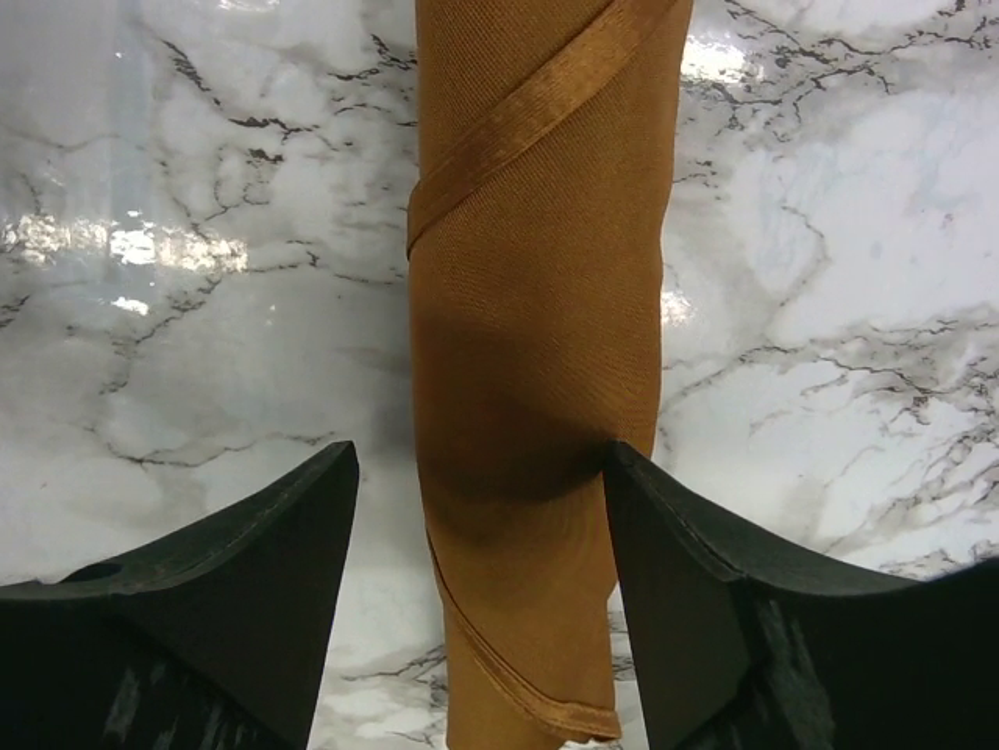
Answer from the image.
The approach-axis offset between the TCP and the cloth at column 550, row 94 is 2 cm.
